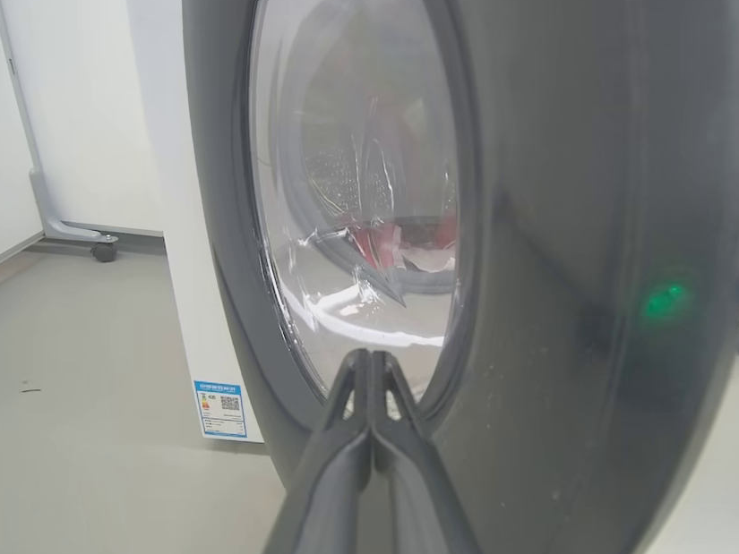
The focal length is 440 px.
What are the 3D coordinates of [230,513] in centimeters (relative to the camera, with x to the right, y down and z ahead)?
(-16.7, 28.5, 50.1)

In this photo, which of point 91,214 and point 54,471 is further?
point 91,214

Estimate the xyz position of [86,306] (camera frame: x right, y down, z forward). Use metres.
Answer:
(-0.522, 0.054, 0.791)

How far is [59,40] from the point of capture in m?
0.802

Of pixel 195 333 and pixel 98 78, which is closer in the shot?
pixel 195 333

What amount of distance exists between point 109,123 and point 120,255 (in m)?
0.278

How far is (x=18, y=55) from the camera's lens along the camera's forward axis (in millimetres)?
817

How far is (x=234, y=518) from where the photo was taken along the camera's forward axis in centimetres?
49.6

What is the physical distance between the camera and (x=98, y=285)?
33.71 inches

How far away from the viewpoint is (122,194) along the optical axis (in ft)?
3.063

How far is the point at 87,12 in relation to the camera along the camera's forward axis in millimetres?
782

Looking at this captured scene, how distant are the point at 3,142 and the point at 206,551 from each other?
2.826ft

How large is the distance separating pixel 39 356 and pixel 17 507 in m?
0.274

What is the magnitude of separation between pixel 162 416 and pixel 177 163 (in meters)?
0.378

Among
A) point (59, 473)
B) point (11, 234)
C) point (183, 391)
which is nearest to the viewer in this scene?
point (59, 473)

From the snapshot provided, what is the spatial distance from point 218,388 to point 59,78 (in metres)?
0.716

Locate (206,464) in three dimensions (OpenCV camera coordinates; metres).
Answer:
(-0.214, 0.247, 0.552)

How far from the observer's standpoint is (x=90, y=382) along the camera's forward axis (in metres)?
0.631

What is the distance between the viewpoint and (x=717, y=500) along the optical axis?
2.088 feet

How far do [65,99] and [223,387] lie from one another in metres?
0.703

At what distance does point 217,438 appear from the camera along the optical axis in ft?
1.948

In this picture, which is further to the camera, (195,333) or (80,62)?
(80,62)

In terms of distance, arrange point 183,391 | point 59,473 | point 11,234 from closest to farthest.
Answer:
point 59,473 → point 183,391 → point 11,234
